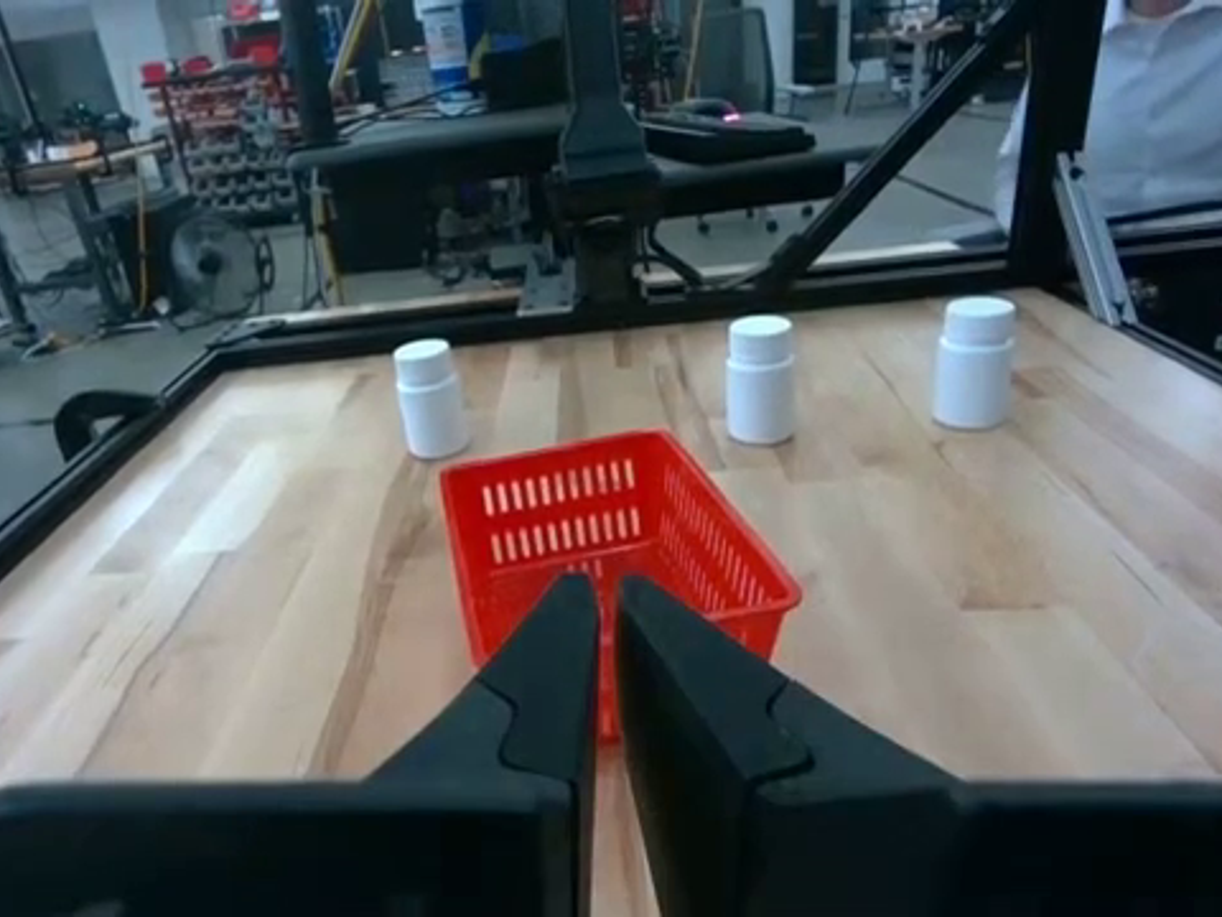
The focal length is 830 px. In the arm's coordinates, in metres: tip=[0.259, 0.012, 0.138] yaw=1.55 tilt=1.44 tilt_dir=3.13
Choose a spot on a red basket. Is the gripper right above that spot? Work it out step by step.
Red basket: at (604, 508)
Spot straight below the gripper: below the picture
Offset right in the picture ~ 0.011 m
Offset up in the picture ~ 0.274 m
Picture right, in the arm's axes = (cos(yaw), sin(yaw)) = (cos(1.55), sin(1.55)) = (0.021, 1.000)
Picture up, in the arm's axes = (-sin(yaw), cos(yaw)) = (-1.000, 0.021)
Move = offset right * picture right + offset up * picture up = 0.011 * (0.021, 1.000) + 0.274 * (-1.000, 0.021) = (-0.274, 0.017) m
New position = tip + move = (0.259, 0.012) + (-0.274, 0.017) = (-0.015, 0.029) m
Distance to move = sqrt((-0.274)**2 + 0.017**2) = 0.275 m
Lined up (within 0.02 m)? 0.275 >= 0.02, so no
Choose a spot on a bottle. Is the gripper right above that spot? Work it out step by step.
Bottle: at (762, 416)
Spot straight below the gripper: below the picture
Offset right in the picture ~ 0.116 m
Offset up in the picture ~ 0.377 m
Picture right, in the arm's axes = (cos(yaw), sin(yaw)) = (cos(1.55), sin(1.55)) = (0.021, 1.000)
Picture up, in the arm's axes = (-sin(yaw), cos(yaw)) = (-1.000, 0.021)
Move = offset right * picture right + offset up * picture up = 0.116 * (0.021, 1.000) + 0.377 * (-1.000, 0.021) = (-0.375, 0.124) m
New position = tip + move = (0.259, 0.012) + (-0.375, 0.124) = (-0.116, 0.136) m
Distance to move = sqrt((-0.375)**2 + 0.124**2) = 0.395 m
Lined up (within 0.02 m)? 0.395 >= 0.02, so no
